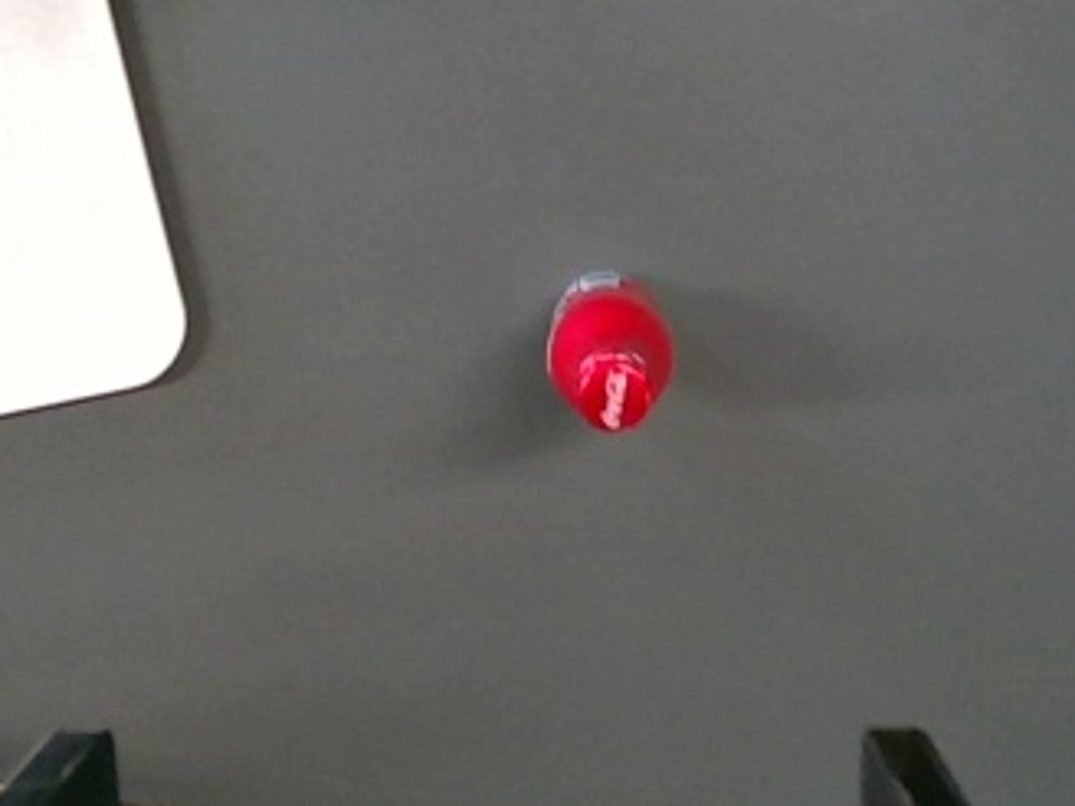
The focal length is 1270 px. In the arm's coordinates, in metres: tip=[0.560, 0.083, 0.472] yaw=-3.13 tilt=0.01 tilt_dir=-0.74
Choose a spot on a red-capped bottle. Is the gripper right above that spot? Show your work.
Red-capped bottle: pixel (611, 342)
Where the gripper would land: (552, 312)
Gap right in the image ≈ 0.025 m
Gap up in the image ≈ 0.007 m (measured parallel to the ground, though from here the point appears below the landing spot)
Image right, in the arm's axes = (cos(yaw), sin(yaw)) = (cos(-3.13), sin(-3.13)) = (-1.000, -0.012)
Image up, in the arm's axes = (-sin(yaw), cos(yaw)) = (0.012, -1.000)
Move = gap right * image right + gap up * image up = 0.025 * (-1.000, -0.012) + 0.007 * (0.012, -1.000) = (-0.025, -0.007) m
Goal = tip + move = (0.560, 0.083) + (-0.025, -0.007) = (0.535, 0.076) m
Distance to move = sqrt((-0.025)^2 + (-0.007)^2) = 0.026 m
Lined up (within 0.02 m)? 0.026 >= 0.02, so no
